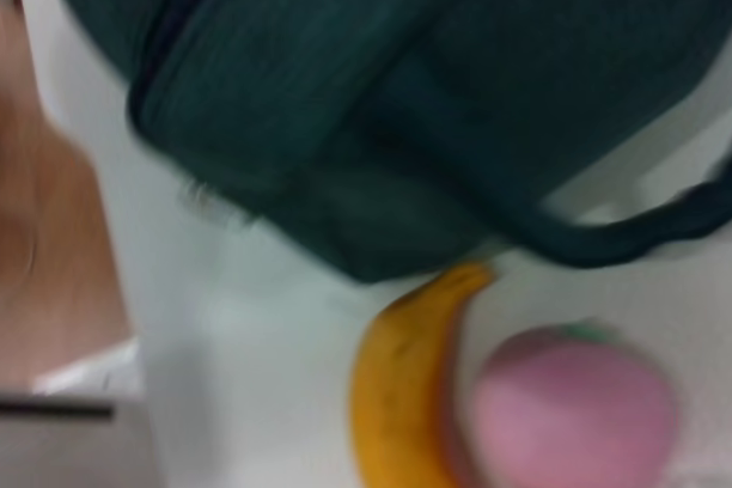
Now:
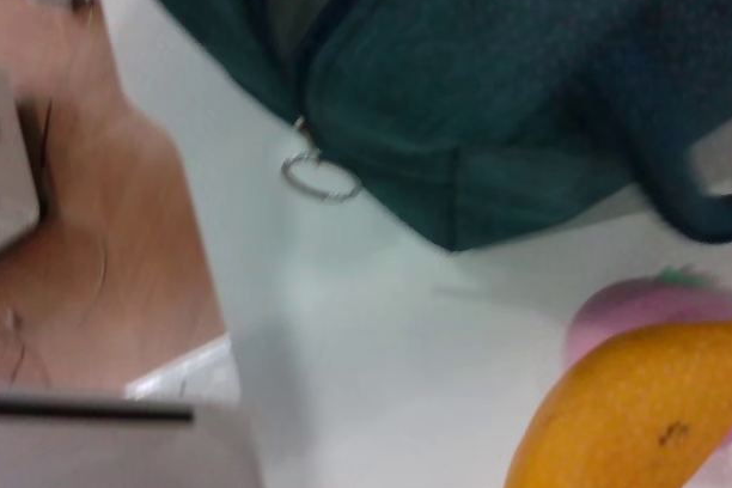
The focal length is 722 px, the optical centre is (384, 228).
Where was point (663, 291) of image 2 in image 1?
[565, 345]
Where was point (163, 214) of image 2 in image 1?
[97, 207]
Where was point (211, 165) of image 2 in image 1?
[131, 182]
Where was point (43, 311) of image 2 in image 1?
out of view
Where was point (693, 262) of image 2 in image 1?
[599, 313]
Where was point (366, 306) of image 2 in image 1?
[281, 338]
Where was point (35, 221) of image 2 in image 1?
out of view
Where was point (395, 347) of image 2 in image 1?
[308, 381]
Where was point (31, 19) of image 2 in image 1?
out of view
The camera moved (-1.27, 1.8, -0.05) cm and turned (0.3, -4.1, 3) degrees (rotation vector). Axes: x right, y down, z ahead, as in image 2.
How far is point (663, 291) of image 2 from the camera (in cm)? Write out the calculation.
Same point in image 1: (565, 345)
Lens distortion: small
Corrected for the turn = (565, 345) rotated by (-0.3, 4.1, -3) degrees = (627, 340)
Parallax in y = 340 − 291 = 49 px
Pixels from centre = 340 − 228 = 112 px
Depth = (focal length × move down − pixels from centre × move ahead) ÷ parallax = (722 × 1.8 − 112 × (-0.05)) ÷ 49 = (1299.6 − (-5.6)) ÷ 49 = 1305.2 ÷ 49 = 26.6 cm
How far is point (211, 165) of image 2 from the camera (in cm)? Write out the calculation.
Same point in image 1: (131, 182)
Lens distortion: small
Corrected for the turn = (131, 182) rotated by (-0.3, 4.1, -3) degrees = (186, 198)
Parallax in y = 198 − 165 = 33 px
Pixels from centre = 198 − 228 = -30 px
Depth = (focal length × move down − pixels from centre × move ahead) ÷ parallax = (722 × 1.8 − (-30) × (-0.05)) ÷ 33 = (1299.6 − 1.5) ÷ 33 = 1298.1 ÷ 33 = 39.3 cm
